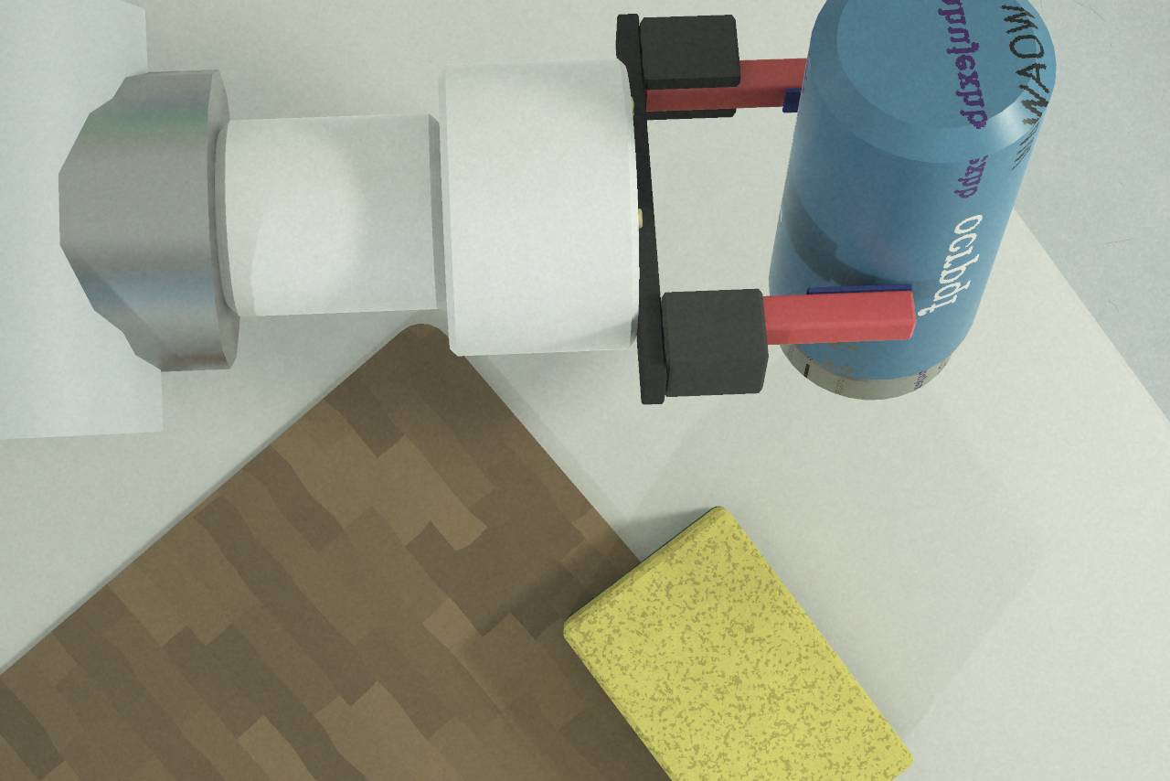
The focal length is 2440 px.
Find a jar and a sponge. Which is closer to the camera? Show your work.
Jar: pixel (908, 171), depth ≈ 58.9 cm
Sponge: pixel (728, 668), depth ≈ 77.8 cm
Depths: 58.9 < 77.8
Closer: jar
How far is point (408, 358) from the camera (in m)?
0.810
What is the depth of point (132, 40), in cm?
63.6
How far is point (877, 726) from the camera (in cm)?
77.8
